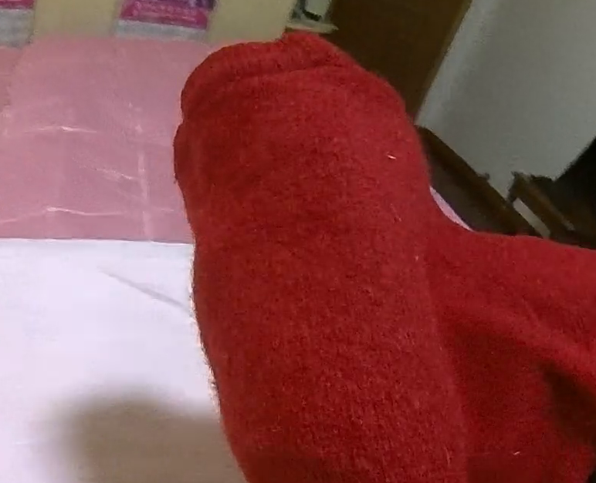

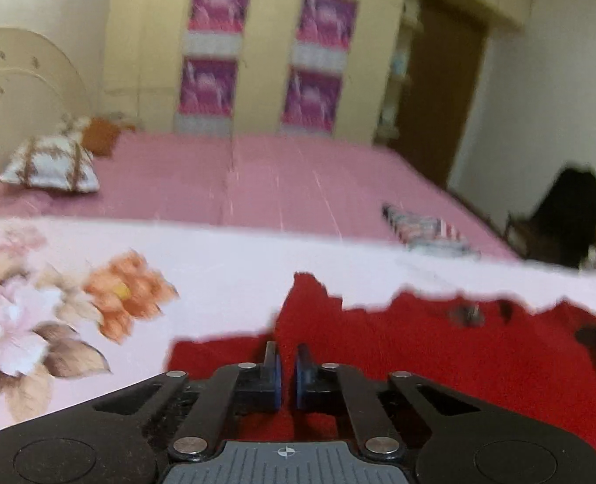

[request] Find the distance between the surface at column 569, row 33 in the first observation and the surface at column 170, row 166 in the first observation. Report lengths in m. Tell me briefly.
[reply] Around 2.29 meters.
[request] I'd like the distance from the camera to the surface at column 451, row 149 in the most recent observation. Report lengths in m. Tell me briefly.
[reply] Roughly 2.97 meters.
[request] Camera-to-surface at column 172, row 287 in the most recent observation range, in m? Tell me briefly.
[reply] Roughly 0.23 meters.
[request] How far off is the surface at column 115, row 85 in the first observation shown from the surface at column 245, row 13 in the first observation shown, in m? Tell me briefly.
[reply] Around 1.17 meters, point to point.
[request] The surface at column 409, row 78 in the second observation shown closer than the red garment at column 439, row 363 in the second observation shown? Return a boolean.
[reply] False
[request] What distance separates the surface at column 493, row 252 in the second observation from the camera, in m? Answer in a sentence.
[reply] It's 1.03 meters away.
